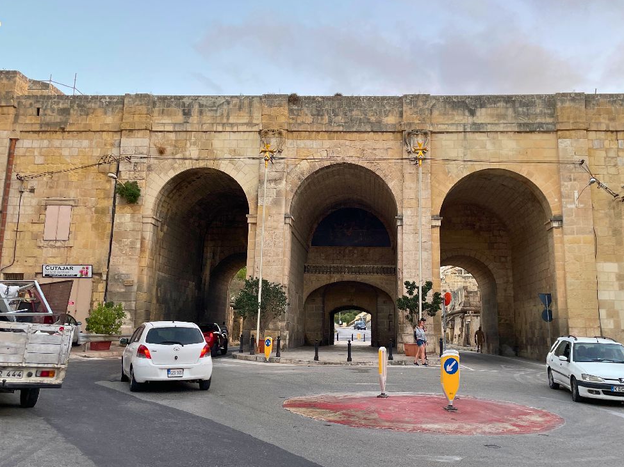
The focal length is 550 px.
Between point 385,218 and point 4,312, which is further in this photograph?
point 385,218

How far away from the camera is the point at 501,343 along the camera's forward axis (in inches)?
1132

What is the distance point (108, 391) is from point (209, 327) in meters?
12.2

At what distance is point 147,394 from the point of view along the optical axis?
1094 cm

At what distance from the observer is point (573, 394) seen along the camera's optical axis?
37.1ft

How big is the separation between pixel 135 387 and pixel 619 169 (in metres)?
20.4

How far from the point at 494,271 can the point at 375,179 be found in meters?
9.87

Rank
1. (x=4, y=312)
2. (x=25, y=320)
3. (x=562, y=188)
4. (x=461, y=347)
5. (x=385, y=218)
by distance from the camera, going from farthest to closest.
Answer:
1. (x=461, y=347)
2. (x=385, y=218)
3. (x=562, y=188)
4. (x=25, y=320)
5. (x=4, y=312)

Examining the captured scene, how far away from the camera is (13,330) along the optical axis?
8029 millimetres

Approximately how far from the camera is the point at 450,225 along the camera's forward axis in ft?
99.2

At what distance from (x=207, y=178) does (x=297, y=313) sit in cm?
809

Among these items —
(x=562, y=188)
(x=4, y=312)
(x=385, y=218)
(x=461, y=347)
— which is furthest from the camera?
(x=461, y=347)

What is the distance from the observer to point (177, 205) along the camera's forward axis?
25928 millimetres

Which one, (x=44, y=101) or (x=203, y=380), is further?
(x=44, y=101)

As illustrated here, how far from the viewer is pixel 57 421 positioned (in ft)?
25.6

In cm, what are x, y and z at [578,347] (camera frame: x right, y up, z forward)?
(601, -258, 1218)

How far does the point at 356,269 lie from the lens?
30610 millimetres

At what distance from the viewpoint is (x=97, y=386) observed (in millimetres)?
11802

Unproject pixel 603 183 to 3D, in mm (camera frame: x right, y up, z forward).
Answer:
(12006, 2070, 22026)

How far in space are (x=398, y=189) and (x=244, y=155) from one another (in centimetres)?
679

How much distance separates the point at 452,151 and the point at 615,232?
7.28 m

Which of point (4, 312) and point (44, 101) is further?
point (44, 101)

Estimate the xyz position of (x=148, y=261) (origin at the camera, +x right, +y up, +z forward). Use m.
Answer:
(-6.95, -1.18, 23.53)
